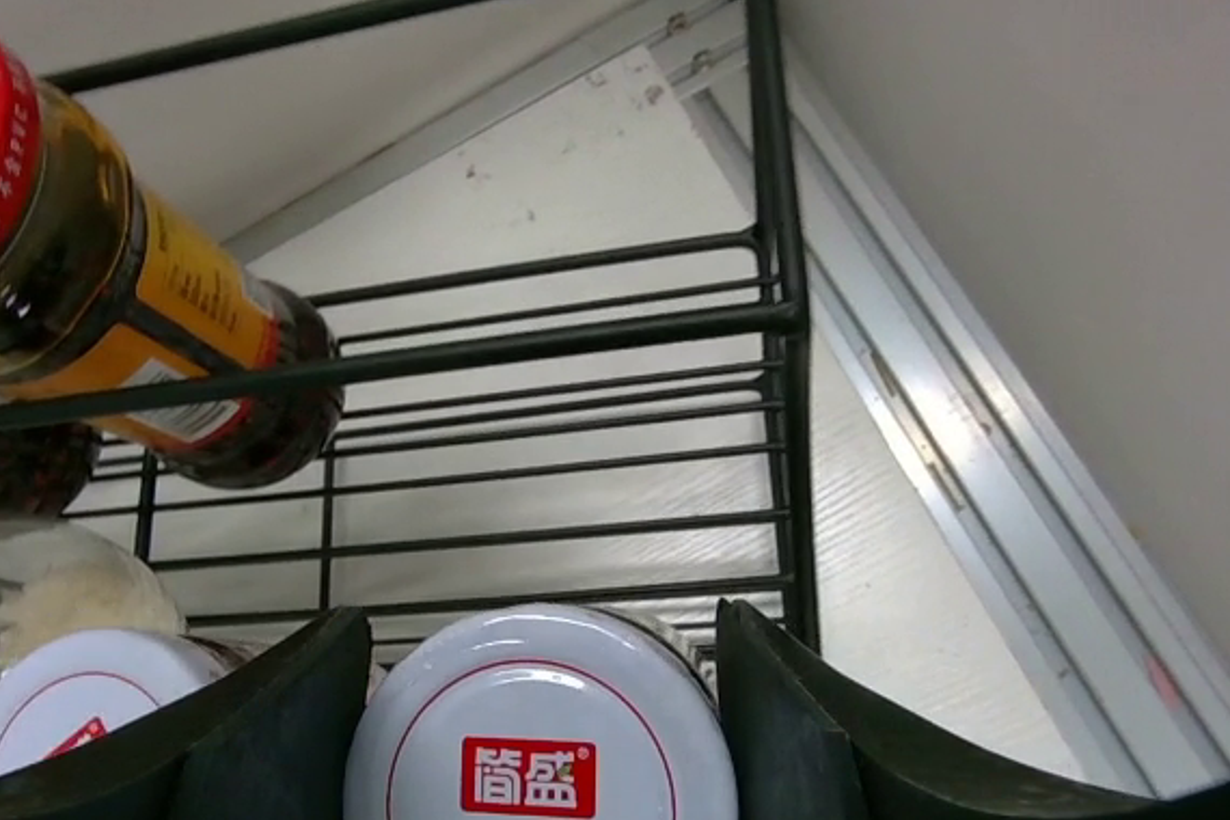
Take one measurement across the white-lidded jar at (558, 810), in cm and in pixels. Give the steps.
Actual size ~ 5.4 cm
Endpoints: (346, 810), (736, 810)
Size in pixels = 736 - 346 = 390 px
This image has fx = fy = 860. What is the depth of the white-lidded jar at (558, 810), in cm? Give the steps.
Distance from the camera = focal length * actual size / size in pixels = 860 * 5.4 / 390 = 11.9 cm
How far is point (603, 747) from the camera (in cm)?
11.5
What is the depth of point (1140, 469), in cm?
34.4
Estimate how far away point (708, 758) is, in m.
0.11
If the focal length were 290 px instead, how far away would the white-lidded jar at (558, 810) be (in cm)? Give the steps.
Distance from the camera = focal length * actual size / size in pixels = 290 * 5.4 / 390 = 4.0 cm
